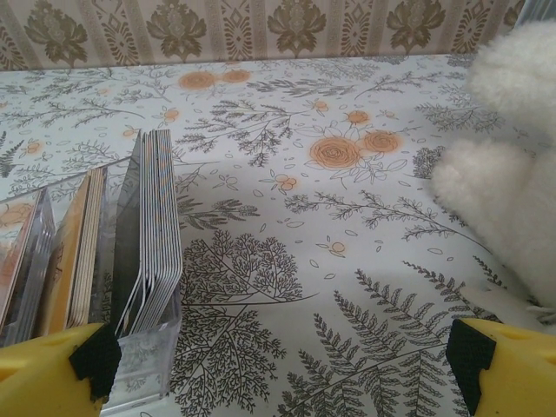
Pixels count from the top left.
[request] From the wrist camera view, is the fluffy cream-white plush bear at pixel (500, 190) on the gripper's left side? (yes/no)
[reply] No.
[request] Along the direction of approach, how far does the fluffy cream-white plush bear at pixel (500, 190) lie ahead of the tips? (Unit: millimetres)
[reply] Around 99 mm.
